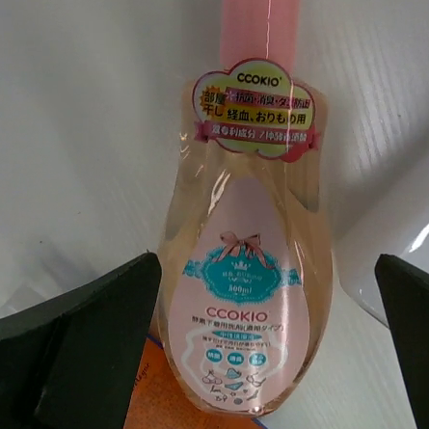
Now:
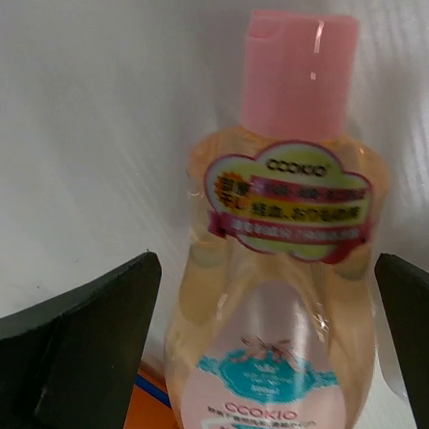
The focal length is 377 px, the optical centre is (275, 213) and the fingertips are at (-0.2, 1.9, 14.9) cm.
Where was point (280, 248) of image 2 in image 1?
[249, 147]
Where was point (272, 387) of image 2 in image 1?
[246, 285]
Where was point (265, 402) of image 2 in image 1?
[240, 302]
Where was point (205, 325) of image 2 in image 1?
[190, 231]
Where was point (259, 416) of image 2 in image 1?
[236, 319]
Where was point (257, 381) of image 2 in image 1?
[234, 280]
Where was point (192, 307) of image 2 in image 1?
[179, 219]
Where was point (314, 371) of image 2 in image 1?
[280, 268]
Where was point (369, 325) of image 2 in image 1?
[325, 228]
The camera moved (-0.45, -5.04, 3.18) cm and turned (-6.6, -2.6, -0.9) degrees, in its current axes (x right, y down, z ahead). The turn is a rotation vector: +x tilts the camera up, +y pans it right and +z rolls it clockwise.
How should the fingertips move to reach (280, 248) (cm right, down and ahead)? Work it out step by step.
Same point in image 1: (249, 147)
Lens distortion: small
With the camera's turn undone = (249, 147) rotated by (6.6, 2.6, 0.9) degrees = (267, 101)
Disparity in y = 101 - 248 = -147 px
Pixels from centre = 101 - 213 = -112 px
Depth = (focal length * move down - pixels from centre * move ahead) / disparity = (377 * (-5.04) - (-112) * 3.18) / (-147) = (-1900.08 - (-356.16)) / (-147) = -1543.92 / (-147) = 10.5 cm
Right of the camera = (x - centre x) * depth / focal length = (280 - 275) * 10.5 / 377 = 0.1 cm
Down from the camera = (y - centre y) * depth / focal length = (248 - 213) * 10.5 / 377 = 1.0 cm
Offset = (right, down, depth) - fingertips = (0.1, 1.0, 10.5) - (-0.2, 1.9, 14.9) = (0.3, -0.9, -4.4) cm
Between the fingers? no
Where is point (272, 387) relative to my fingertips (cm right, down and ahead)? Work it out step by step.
Same point in image 1: (246, 285)
Lens distortion: small
With the camera's turn undone = (246, 285) rotated by (6.6, 2.6, 0.9) degrees = (263, 240)
Disparity in y = 240 - 387 = -147 px
Pixels from centre = 240 - 213 = 27 px
Depth = (focal length * move down - pixels from centre * move ahead) / disparity = (377 * (-5.04) - 27 * 3.18) / (-147) = (-1900.08 - 85.86) / (-147) = -1985.94 / (-147) = 13.5 cm
Right of the camera = (x - centre x) * depth / focal length = (272 - 275) * 13.5 / 377 = -0.1 cm
Down from the camera = (y - centre y) * depth / focal length = (387 - 213) * 13.5 / 377 = 6.2 cm
Offset = (right, down, depth) - fingertips = (-0.1, 6.2, 13.5) - (-0.2, 1.9, 14.9) = (0.1, 4.3, -1.4) cm
Between the fingers? maybe
